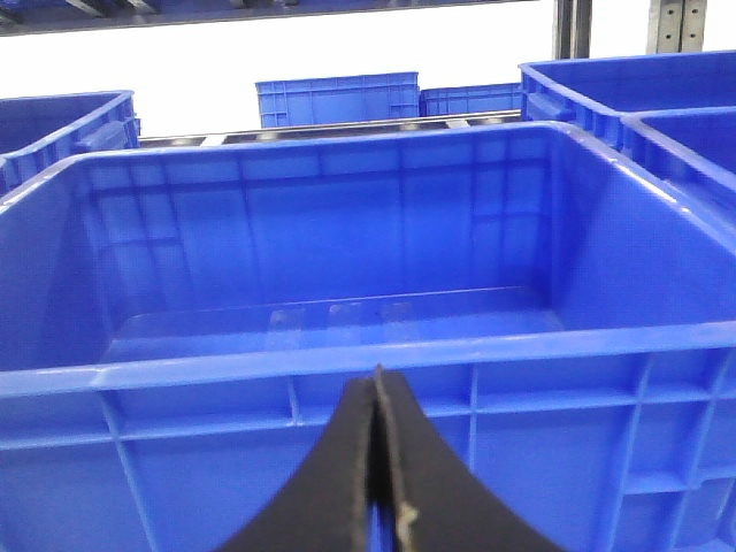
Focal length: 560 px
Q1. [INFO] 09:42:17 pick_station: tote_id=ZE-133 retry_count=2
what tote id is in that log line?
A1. The tote id is ZE-133.

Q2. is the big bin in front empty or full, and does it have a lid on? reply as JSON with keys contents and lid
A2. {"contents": "empty", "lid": "off"}

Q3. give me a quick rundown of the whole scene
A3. The view looks into a large blue plastic bin with ribbed sides, with dark gripper fingers poking up from the bottom edge. More blue bins sit to the left, right and behind it. The background is bright white, with bits of metal framing near the top.

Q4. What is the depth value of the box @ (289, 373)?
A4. 20.4 cm.

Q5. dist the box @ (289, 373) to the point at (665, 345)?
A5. 13.5 cm.

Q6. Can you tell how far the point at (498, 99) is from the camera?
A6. 168.8 cm.

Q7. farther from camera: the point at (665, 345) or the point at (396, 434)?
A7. The point at (665, 345).

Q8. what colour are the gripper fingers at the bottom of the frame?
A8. dark grey to black

